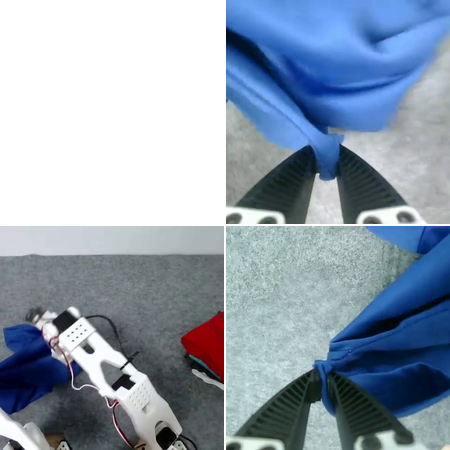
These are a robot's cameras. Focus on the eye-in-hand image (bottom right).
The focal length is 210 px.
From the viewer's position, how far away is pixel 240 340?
26.0cm

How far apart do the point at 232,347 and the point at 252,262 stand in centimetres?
10.6

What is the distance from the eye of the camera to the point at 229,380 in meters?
0.272

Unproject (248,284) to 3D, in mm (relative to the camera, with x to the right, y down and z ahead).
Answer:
(-105, -63, 246)

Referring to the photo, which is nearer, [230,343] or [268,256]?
[268,256]

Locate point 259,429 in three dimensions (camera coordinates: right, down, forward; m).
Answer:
(-0.031, 0.036, 0.082)

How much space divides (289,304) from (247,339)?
72 mm

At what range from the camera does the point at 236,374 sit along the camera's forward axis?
0.267m

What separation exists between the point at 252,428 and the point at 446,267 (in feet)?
0.486

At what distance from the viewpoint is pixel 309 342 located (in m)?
0.233

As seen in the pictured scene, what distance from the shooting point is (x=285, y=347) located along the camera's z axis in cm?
24.3

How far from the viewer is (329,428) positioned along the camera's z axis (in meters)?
0.238

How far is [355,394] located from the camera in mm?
107

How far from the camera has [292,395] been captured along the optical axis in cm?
10.3

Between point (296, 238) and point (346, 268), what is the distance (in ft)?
0.206

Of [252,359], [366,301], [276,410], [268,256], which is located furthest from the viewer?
[252,359]

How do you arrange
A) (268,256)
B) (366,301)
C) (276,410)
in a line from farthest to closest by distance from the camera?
(268,256) > (366,301) > (276,410)

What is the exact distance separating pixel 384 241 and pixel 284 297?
4.65 inches

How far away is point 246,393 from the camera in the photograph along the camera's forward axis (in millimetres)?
266

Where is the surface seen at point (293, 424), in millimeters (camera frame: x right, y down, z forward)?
(-18, 35, 86)

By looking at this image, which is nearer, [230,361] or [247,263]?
[247,263]

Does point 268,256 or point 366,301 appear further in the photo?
point 268,256

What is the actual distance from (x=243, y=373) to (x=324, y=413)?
0.115 metres
